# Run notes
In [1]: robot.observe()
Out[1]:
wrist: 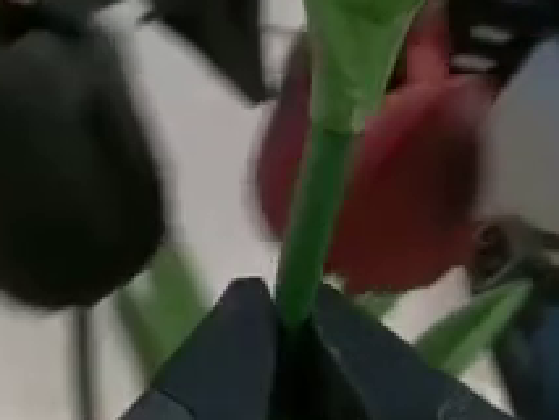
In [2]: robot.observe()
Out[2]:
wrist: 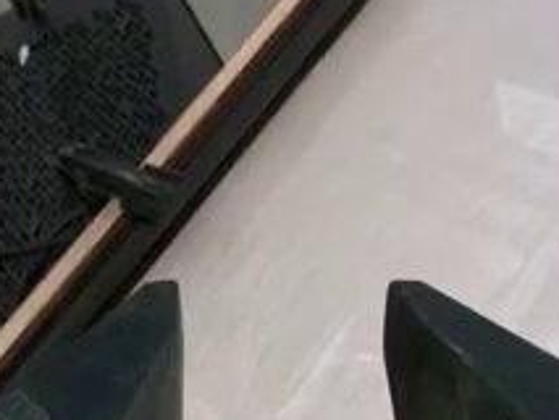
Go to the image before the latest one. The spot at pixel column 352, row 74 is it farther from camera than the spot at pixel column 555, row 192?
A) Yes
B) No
B) No
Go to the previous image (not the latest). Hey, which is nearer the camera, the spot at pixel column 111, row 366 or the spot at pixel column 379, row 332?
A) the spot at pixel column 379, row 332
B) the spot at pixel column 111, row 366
A) the spot at pixel column 379, row 332
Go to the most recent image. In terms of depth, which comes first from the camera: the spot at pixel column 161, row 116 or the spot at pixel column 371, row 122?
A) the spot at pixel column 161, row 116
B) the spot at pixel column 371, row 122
B) the spot at pixel column 371, row 122
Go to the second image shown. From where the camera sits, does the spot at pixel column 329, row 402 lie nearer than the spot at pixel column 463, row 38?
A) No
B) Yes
B) Yes
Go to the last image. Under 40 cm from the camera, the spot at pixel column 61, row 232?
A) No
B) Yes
A) No
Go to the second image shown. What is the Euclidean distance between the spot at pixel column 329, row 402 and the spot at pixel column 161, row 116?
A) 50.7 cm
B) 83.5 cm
A) 50.7 cm
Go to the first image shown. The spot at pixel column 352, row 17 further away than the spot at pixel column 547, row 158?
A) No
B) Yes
A) No
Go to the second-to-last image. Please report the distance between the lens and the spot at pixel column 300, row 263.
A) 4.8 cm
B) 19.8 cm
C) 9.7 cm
C) 9.7 cm
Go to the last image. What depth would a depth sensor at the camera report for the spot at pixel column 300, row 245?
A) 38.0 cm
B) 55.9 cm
A) 38.0 cm
